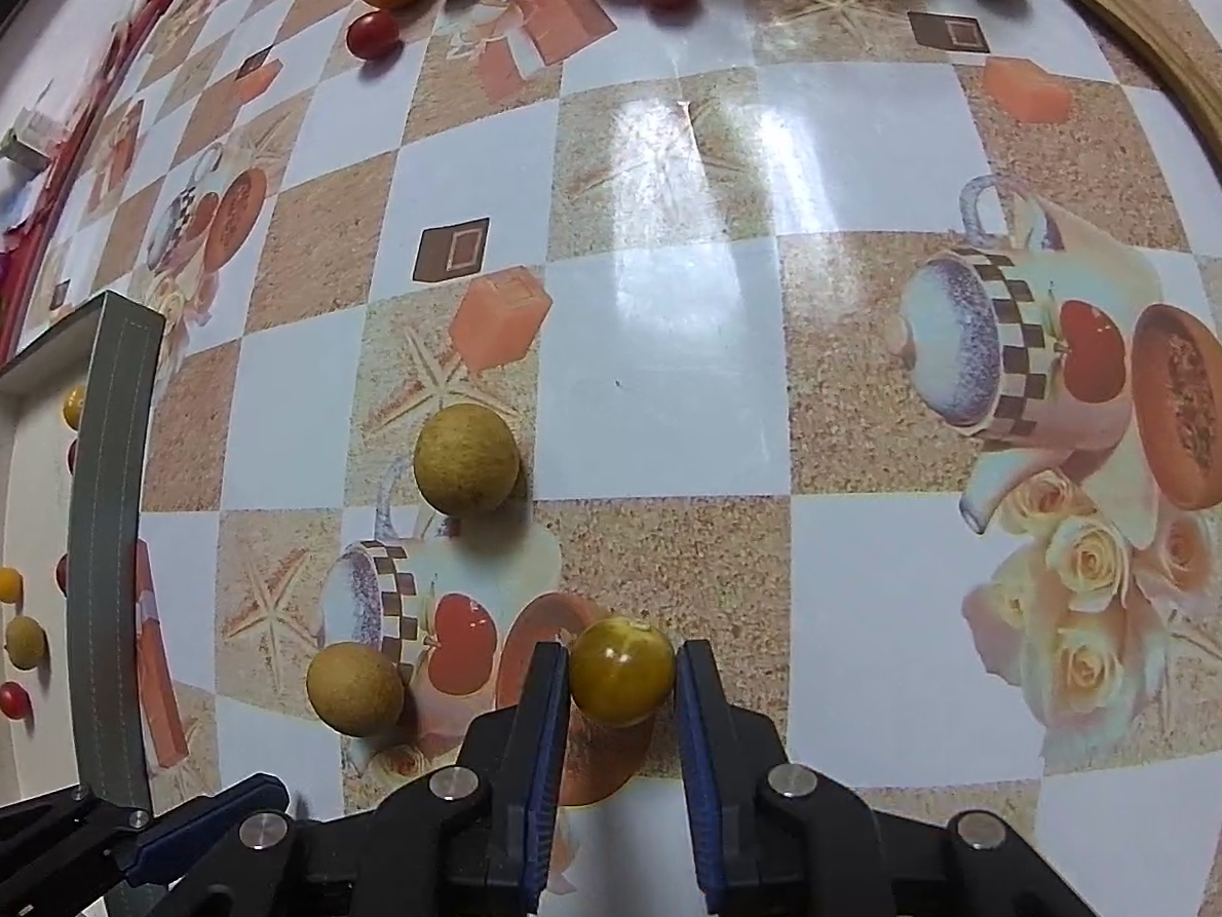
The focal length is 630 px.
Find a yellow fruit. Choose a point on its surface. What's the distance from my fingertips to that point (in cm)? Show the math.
Where the fingertips would meet: at (623, 677), depth ~ 12.9 cm
Yellow fruit: at (619, 666), depth ~ 11.5 cm
Forward = object depth - fingertip depth = 11.5 - 12.9 = -1.4 cm
Right of the fingertips ~ -0.1 cm
Down from the fingertips ~ -0.6 cm
Total distance = sqrt(forward**2 + right**2 + down**2) = sqrt((-1.4)**2 + (-0.1)**2 + (-0.6)**2) = 1.5 cm
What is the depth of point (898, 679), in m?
0.125
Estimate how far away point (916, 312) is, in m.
0.133
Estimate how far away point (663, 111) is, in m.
0.162
